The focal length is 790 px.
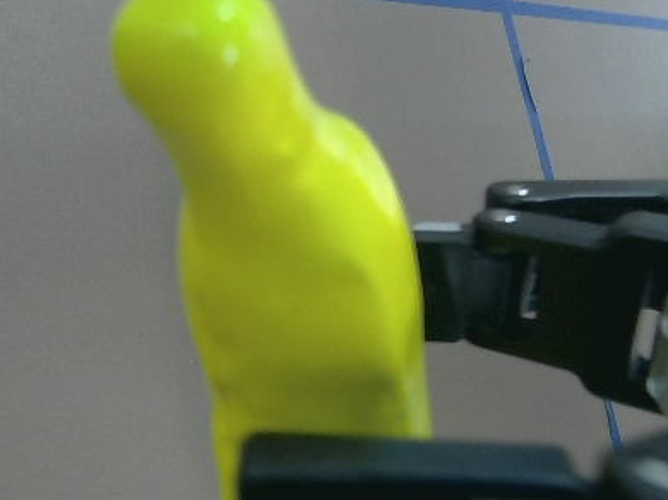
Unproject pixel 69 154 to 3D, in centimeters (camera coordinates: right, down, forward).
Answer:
(-11.1, -4.0, 32.8)

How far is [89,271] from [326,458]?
0.804 feet

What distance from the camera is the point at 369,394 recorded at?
11.9 centimetres

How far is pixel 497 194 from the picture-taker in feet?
0.534

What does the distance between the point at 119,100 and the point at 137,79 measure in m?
0.257

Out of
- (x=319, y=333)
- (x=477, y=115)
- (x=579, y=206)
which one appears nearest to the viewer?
(x=319, y=333)

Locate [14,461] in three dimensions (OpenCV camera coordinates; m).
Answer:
(-0.119, 0.079, 0.286)

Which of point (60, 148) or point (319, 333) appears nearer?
point (319, 333)

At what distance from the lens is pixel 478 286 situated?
150mm

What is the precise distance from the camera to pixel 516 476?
0.088 m

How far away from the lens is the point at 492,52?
53.1cm

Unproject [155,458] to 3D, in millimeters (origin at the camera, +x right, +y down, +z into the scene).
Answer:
(-74, 86, 322)

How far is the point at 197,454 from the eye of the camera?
1.099 ft

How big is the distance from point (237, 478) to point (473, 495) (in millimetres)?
30

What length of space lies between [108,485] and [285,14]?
0.254m

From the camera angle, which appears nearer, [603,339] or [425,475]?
[425,475]

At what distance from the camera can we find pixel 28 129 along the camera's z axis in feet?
1.045

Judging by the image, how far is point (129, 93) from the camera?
107 mm

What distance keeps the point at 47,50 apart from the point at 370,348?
0.268 meters

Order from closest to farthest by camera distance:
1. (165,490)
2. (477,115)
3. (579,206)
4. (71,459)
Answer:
(579,206) → (71,459) → (165,490) → (477,115)

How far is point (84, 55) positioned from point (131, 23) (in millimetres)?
258

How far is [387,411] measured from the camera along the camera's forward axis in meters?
0.121

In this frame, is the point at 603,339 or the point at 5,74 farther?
the point at 5,74
